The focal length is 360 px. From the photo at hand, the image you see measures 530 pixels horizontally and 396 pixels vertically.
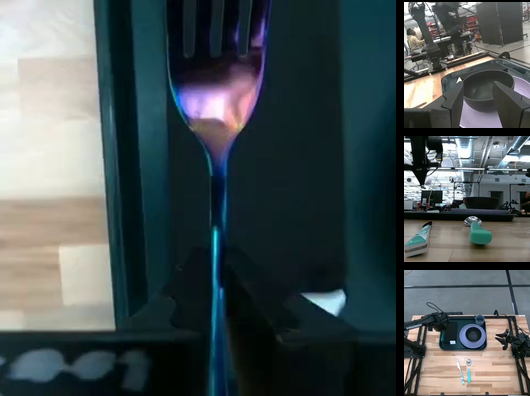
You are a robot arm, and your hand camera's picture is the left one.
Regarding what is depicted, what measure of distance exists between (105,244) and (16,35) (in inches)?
6.16

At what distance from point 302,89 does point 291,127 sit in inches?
1.09

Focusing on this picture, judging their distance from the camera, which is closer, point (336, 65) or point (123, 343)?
point (123, 343)

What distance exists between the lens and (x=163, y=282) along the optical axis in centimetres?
25.4

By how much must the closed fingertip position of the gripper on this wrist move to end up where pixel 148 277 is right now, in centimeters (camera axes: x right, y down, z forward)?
(-4.2, 3.7, 14.4)

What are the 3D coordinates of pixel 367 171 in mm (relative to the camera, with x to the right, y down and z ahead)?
(125, -20, 265)

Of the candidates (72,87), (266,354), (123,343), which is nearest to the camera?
(123,343)

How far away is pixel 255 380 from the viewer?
0.232ft

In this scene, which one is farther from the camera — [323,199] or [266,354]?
[323,199]

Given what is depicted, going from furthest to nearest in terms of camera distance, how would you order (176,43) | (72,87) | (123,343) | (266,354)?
(72,87)
(176,43)
(266,354)
(123,343)

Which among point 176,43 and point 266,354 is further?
point 176,43

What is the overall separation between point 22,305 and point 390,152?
0.290m

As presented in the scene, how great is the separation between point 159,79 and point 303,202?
0.442ft

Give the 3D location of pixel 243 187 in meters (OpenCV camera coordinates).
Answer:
(0.032, -0.007, 0.256)

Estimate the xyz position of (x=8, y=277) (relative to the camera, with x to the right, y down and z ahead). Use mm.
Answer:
(-136, 57, 250)

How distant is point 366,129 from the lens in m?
0.263

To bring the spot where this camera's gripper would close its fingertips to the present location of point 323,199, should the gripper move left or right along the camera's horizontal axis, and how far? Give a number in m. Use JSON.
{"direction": "right", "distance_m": 0.085}

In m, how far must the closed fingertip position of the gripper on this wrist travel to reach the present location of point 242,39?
0.064

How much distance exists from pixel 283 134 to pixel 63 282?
189 millimetres

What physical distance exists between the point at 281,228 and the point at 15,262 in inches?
7.56

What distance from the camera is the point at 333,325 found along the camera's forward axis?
0.062m

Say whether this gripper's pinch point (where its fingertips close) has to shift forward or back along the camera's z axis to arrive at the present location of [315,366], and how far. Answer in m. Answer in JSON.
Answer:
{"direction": "back", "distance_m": 0.063}

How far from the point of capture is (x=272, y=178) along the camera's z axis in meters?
0.258

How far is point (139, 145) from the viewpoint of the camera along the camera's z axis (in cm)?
24.8

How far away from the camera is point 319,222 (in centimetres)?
26.2

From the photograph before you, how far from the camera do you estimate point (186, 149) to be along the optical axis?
25.1cm

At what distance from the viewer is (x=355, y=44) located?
25.8 cm
